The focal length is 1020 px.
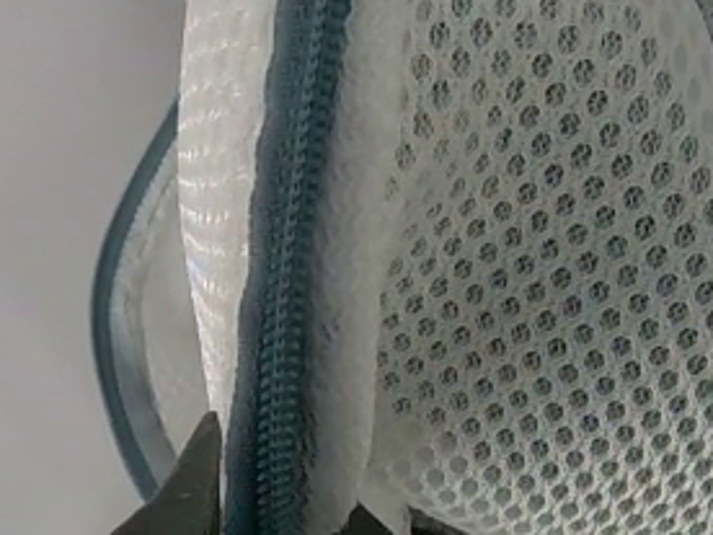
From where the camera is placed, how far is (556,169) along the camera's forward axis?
0.453 ft

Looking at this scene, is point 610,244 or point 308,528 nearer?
point 308,528

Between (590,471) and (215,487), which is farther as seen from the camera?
(590,471)

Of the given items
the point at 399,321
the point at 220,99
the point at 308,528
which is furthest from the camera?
the point at 399,321

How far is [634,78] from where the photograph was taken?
0.134m

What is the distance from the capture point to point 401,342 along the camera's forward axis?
14.1cm

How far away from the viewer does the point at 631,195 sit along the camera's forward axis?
5.51 inches

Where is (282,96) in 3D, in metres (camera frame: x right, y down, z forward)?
(-0.007, -0.017, 0.101)

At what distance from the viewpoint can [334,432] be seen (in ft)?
0.341

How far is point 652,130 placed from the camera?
0.447ft

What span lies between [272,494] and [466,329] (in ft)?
0.162

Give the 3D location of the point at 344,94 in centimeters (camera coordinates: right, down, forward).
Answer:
(-0.1, -1.7, 10.1)

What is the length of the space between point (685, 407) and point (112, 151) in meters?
0.615

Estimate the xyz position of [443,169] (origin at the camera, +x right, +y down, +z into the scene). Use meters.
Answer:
(0.011, -0.013, 0.133)

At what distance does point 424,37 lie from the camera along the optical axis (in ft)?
0.401

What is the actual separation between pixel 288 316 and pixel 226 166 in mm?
24

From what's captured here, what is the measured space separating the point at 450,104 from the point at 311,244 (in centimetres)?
3.7

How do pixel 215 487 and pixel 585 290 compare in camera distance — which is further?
pixel 585 290

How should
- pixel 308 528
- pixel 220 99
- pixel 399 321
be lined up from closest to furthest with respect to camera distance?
pixel 308 528
pixel 220 99
pixel 399 321

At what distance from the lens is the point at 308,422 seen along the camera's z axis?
10.3cm

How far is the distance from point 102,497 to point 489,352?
0.752 m

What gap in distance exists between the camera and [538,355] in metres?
0.145

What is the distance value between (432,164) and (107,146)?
612 millimetres
